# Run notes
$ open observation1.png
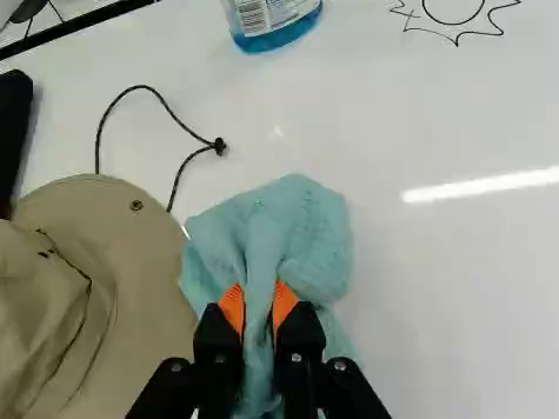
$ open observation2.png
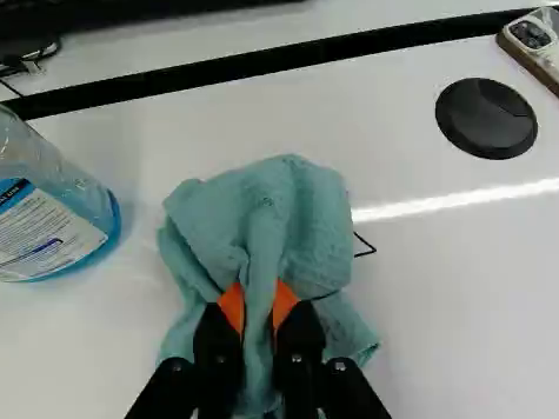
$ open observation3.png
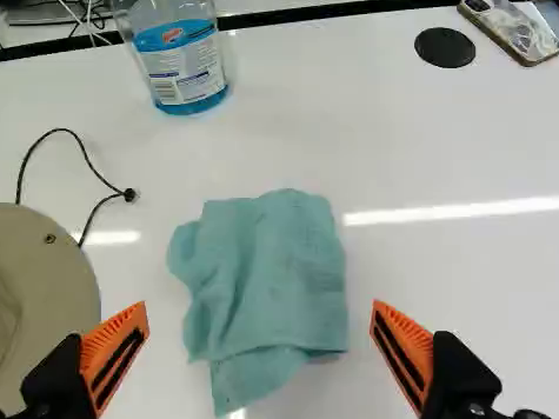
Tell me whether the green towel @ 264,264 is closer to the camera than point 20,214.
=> Yes
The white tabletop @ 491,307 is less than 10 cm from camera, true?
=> No
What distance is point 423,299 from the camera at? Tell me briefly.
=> 30.4 cm or so.
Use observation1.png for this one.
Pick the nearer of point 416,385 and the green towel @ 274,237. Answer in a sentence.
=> I'd say the green towel @ 274,237.
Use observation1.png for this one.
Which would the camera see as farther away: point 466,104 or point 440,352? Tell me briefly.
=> point 466,104
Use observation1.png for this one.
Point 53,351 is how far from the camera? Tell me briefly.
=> 18.0 cm, roughly.
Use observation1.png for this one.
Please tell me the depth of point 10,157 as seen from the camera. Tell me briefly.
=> Maybe 32.9 cm.
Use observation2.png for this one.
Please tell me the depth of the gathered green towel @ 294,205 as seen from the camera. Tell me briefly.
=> About 17.0 cm from the camera.
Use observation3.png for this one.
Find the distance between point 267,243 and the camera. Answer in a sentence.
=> It's 28.8 cm away.
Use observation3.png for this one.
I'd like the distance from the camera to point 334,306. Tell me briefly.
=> 28.5 cm.
